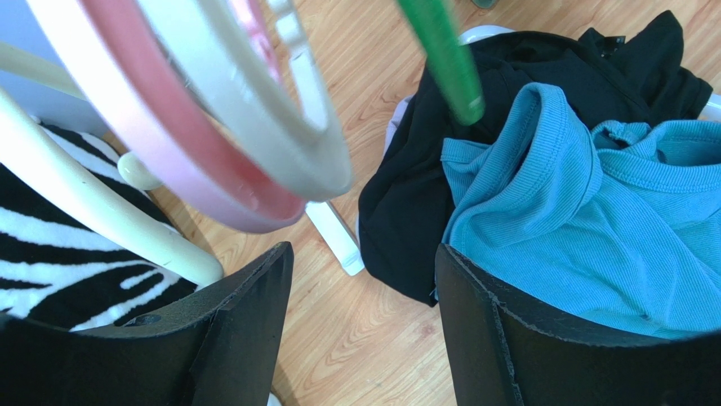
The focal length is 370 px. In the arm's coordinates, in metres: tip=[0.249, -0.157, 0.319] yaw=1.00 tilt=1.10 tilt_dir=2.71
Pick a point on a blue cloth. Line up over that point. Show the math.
Blue cloth: at (587, 216)
Spot straight below the gripper: (422, 270)
Error right in the picture: about 0.123 m
Error up in the picture: about 0.036 m
Picture right, in the arm's axes = (cos(yaw), sin(yaw)) = (cos(1.00), sin(1.00)) = (0.540, 0.841)
Picture up, in the arm's axes = (-sin(yaw), cos(yaw)) = (-0.841, 0.540)
Move = error right * picture right + error up * picture up = 0.123 * (0.540, 0.841) + 0.036 * (-0.841, 0.540) = (0.036, 0.123) m
New position = tip + move = (0.249, -0.157) + (0.036, 0.123) = (0.285, -0.034) m
Length of the move = sqrt(0.036^2 + 0.123^2) = 0.128 m
Lined up before the move (within 0.02 m)? 0.128 >= 0.02, so no
